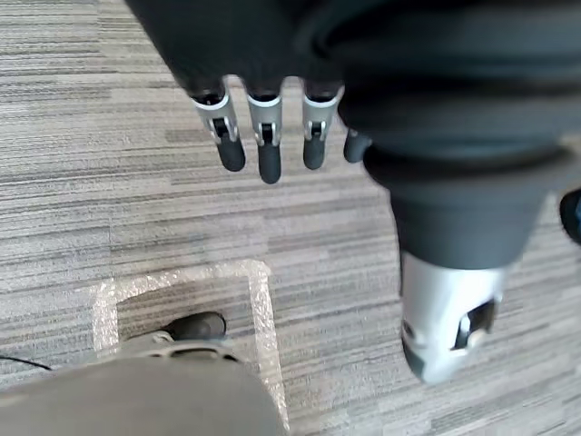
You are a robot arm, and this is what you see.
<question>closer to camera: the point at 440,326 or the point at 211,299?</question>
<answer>the point at 440,326</answer>
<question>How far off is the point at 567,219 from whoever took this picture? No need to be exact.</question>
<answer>715 mm</answer>
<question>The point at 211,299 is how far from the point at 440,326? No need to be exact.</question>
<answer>519 mm</answer>
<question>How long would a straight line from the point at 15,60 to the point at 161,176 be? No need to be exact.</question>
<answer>349 mm</answer>
